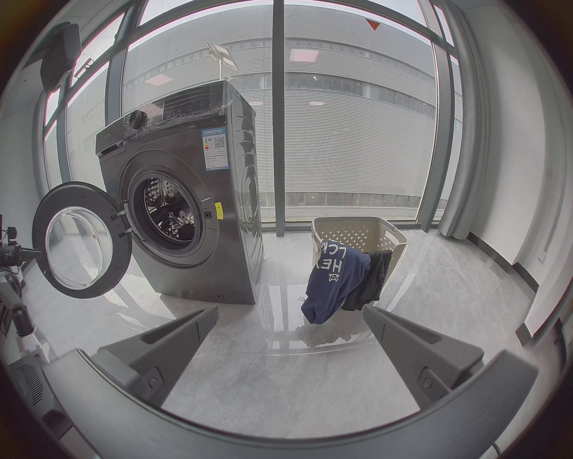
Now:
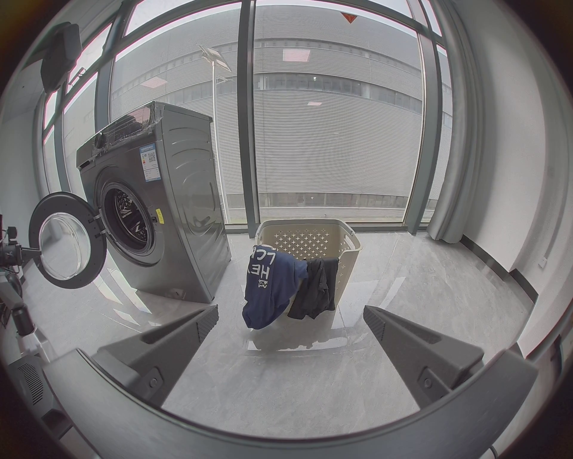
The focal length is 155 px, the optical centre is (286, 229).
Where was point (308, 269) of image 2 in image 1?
[370, 261]
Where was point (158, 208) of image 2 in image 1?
[219, 202]
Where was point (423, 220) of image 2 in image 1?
[435, 218]
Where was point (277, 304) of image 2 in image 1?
[339, 298]
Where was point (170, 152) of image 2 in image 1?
[236, 141]
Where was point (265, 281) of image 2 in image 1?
[337, 274]
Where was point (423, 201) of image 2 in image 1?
[435, 201]
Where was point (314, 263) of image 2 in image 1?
[374, 256]
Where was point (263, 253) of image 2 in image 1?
[335, 247]
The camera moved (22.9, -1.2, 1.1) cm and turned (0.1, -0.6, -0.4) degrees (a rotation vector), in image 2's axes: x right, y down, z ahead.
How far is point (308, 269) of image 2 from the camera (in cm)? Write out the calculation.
Same point in image 1: (370, 261)
Lens distortion: too large to triangulate
Estimated depth ≈ 48.5 cm
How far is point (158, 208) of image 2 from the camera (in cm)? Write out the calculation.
Same point in image 1: (219, 202)
Lens distortion: too large to triangulate
Estimated depth ≈ 42.0 cm
